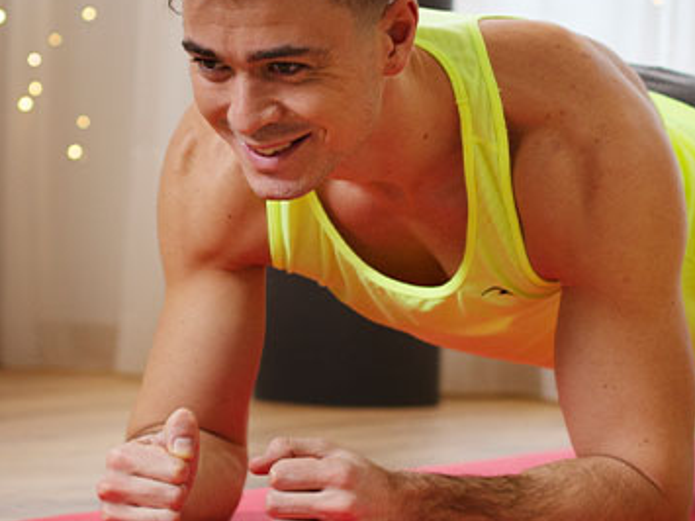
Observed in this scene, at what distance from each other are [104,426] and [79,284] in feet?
3.50

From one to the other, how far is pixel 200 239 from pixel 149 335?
2.08 metres

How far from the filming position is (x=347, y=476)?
5.53 ft

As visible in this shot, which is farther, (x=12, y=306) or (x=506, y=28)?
(x=12, y=306)

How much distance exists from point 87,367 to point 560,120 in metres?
2.45

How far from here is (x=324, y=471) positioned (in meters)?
1.69

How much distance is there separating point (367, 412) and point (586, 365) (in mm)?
1673

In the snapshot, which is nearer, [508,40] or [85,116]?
[508,40]

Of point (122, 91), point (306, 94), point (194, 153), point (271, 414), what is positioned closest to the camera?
point (306, 94)

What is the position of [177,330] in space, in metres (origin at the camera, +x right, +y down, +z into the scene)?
(-0.15, 0.06, 1.93)

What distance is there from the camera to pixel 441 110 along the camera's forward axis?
183 cm

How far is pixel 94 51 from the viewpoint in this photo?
165 inches

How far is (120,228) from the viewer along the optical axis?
165 inches

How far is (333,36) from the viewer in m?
1.65

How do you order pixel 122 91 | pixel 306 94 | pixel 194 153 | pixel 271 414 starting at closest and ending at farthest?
pixel 306 94 → pixel 194 153 → pixel 271 414 → pixel 122 91

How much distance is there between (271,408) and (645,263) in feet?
5.71

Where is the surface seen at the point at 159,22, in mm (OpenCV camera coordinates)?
(-336, -425, 4043)

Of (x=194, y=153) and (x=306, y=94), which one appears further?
(x=194, y=153)

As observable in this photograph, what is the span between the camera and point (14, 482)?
2.49m

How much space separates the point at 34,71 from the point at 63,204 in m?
0.25

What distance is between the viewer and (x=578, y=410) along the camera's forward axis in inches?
73.2

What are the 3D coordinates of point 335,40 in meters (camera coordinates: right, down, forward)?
(-0.01, -0.16, 1.65)

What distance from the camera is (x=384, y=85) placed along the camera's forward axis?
1.78m
